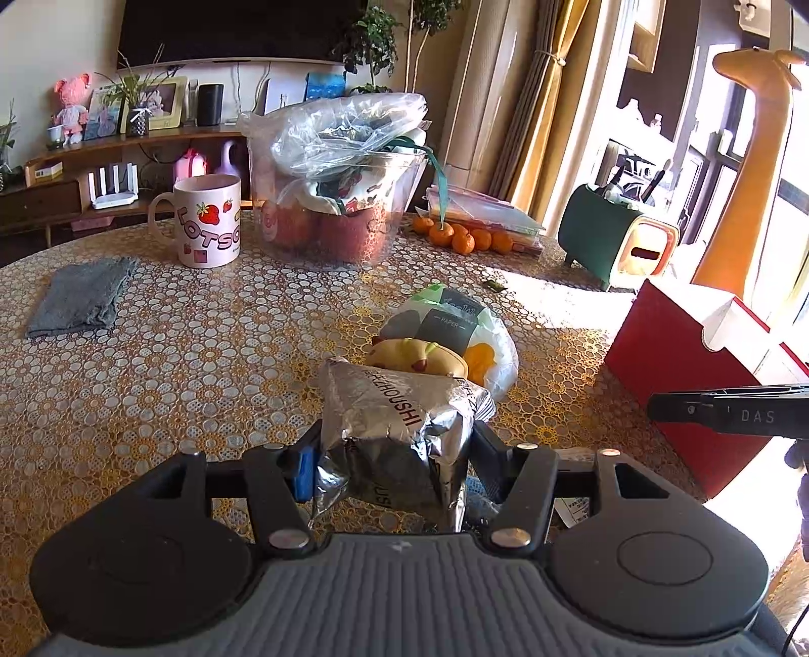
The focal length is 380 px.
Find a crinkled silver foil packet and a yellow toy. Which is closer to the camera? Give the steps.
Crinkled silver foil packet: pixel (400, 430), depth ~ 11.9 cm
Yellow toy: pixel (415, 357), depth ~ 26.3 cm
Comparison: 11.9 < 26.3
Closer to the camera: crinkled silver foil packet
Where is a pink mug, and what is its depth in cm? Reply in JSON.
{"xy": [208, 223], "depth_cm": 36.6}
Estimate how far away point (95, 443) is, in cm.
19.2
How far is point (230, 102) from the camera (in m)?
1.50
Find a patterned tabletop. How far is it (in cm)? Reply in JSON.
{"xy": [203, 354], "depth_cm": 28.8}
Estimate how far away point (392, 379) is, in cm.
14.3
